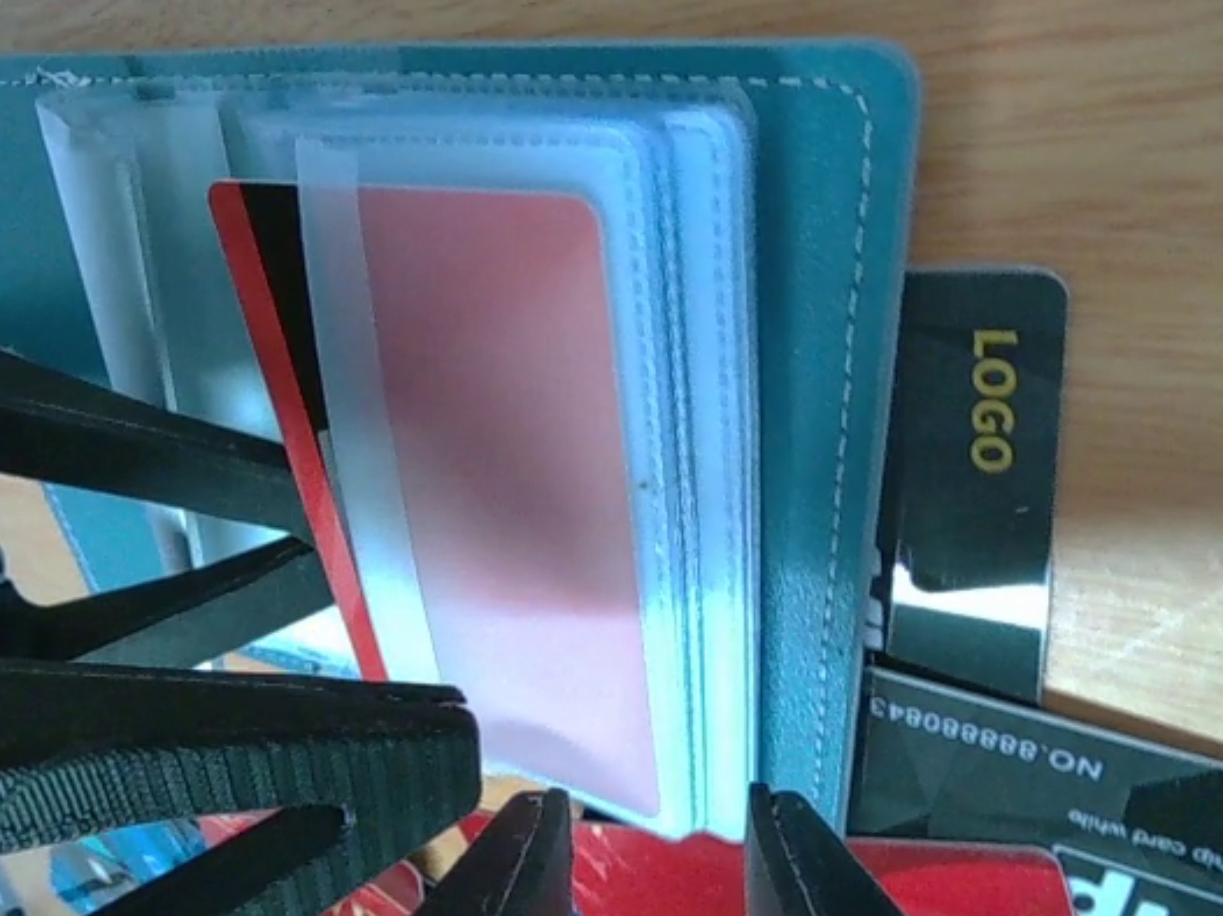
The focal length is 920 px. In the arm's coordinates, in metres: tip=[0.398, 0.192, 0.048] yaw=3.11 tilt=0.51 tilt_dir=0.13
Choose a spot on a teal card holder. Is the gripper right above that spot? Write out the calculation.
Teal card holder: pixel (835, 103)
Where the gripper would land: (745, 711)
Offset right in the image ≈ 0.003 m
Offset up in the image ≈ 0.067 m
Image right, in the arm's axes = (cos(yaw), sin(yaw)) = (cos(3.11), sin(3.11)) = (-1.000, 0.032)
Image up, in the arm's axes = (-sin(yaw), cos(yaw)) = (-0.032, -1.000)
Move = offset right × image right + offset up × image up = 0.003 × (-1.000, 0.032) + 0.067 × (-0.032, -1.000) = (-0.005, -0.067) m
Goal = tip + move = (0.398, 0.192) + (-0.005, -0.067) = (0.393, 0.125) m
Distance to move = √((-0.005)² + (-0.067)²) = 0.067 m
Lined up (within 0.02 m)? 0.067 ≥ 0.02, so no
